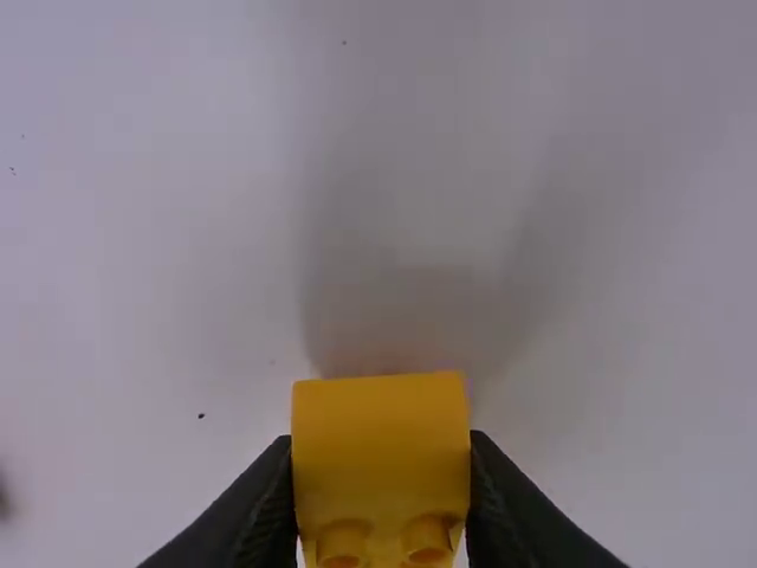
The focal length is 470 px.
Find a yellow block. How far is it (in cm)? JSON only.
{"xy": [380, 443], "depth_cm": 7.9}
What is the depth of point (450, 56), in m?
0.072
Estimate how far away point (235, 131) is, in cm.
8.0
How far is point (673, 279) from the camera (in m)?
0.089
